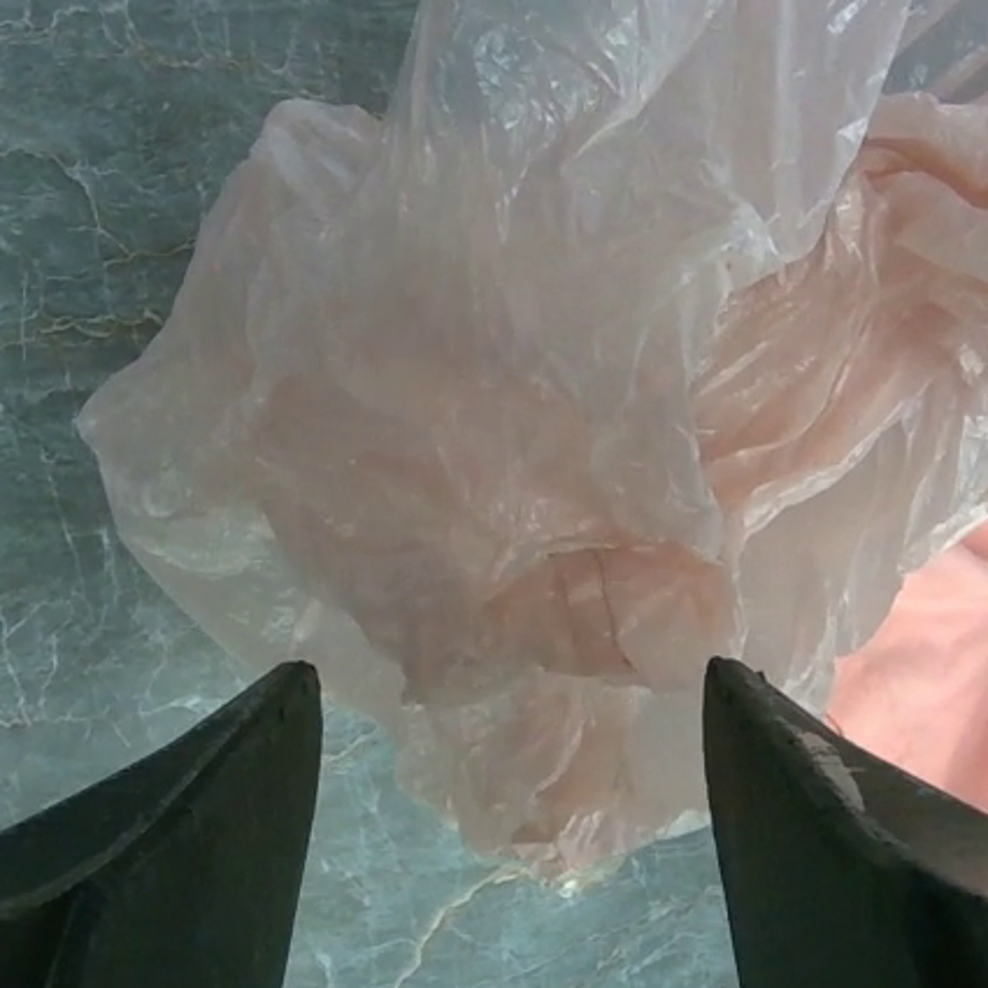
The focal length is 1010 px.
Would the trash bag @ [645, 331] be left of centre in a horizontally flipped copy of this image? yes
Which direction, left or right, would a camera pan that heads away from the trash bag @ [645, 331]? left
